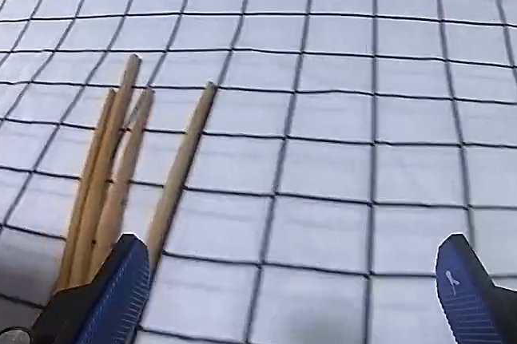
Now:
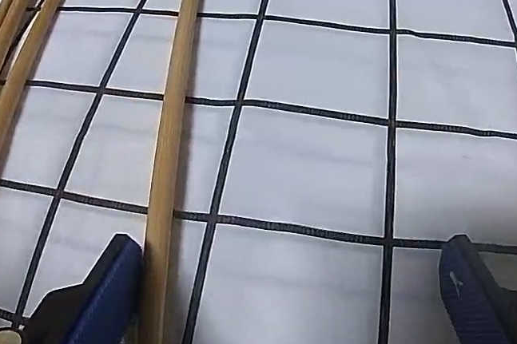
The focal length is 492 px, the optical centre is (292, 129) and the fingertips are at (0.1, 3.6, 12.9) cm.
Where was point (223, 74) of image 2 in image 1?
[260, 177]
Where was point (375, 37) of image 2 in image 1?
[362, 148]
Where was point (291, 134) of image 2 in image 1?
[303, 213]
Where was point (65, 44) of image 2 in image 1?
[150, 156]
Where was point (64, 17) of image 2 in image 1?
[148, 137]
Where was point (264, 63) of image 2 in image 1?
[288, 170]
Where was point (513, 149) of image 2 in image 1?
[454, 215]
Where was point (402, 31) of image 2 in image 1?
[380, 142]
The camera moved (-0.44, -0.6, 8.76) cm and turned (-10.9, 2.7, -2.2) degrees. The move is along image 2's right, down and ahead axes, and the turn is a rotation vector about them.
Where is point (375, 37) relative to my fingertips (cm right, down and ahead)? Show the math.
In image 1: (362, 148)
Lens distortion: too large to triangulate
Estimated depth ≈ 16.8 cm
Right of the camera = (x − centre x) × depth / focal length = (375 − 292) × 16.8 / 492 = 2.8 cm
Down from the camera = (y − centre y) × depth / focal length = (37 − 129) × 16.8 / 492 = -3.1 cm
Offset = (right, down, depth) − fingertips = (2.8, -3.1, 16.8) − (0.1, 3.6, 12.9) = (2.7, -6.7, 3.9) cm
Between the fingers? no
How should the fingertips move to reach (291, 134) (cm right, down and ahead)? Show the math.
In image 1: (303, 213)
Lens distortion: small
With the camera's turn undone = (303, 213) rotated by (10.9, -2.7, 2.2) degrees = (278, 119)
Shift in y = 119 − 134 = -15 px
Pixels from centre = 119 − 129 = -10 px
Depth = (focal length × move down − pixels from centre × move ahead) / shift = (492 × (-0.6) − (-10) × 8.76) / (-15) = (-295.2 − (-87.6)) / (-15) = -207.6 / (-15) = 13.8 cm
Right of the camera = (x − centre x) × depth / focal length = (291 − 292) × 13.8 / 492 = 0.0 cm
Down from the camera = (y − centre y) × depth / focal length = (134 − 129) × 13.8 / 492 = 0.1 cm
Offset = (right, down, depth) − fingertips = (0.0, 0.1, 13.8) − (0.1, 3.6, 12.9) = (-0.1, -3.5, 0.9) cm
Between the fingers? no
